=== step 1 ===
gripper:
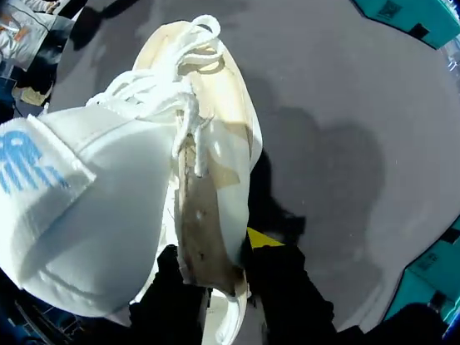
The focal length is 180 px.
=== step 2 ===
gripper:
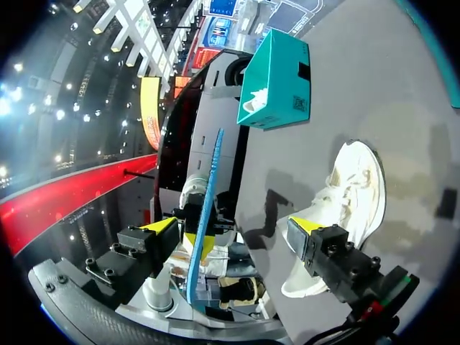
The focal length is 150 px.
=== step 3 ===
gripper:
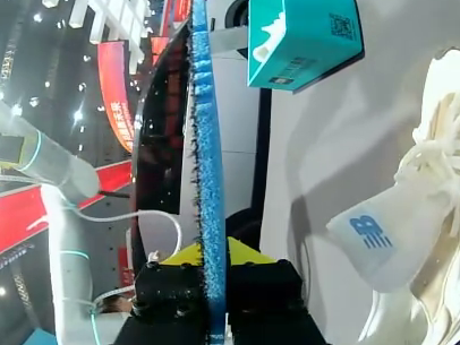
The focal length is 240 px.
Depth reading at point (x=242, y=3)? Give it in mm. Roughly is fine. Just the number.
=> 2395
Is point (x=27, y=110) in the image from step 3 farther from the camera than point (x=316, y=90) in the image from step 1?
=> yes
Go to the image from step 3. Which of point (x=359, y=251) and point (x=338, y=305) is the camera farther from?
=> point (x=338, y=305)
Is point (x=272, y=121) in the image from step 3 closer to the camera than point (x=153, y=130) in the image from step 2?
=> yes
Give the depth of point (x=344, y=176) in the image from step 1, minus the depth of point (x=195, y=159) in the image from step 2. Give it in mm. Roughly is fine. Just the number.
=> -2435
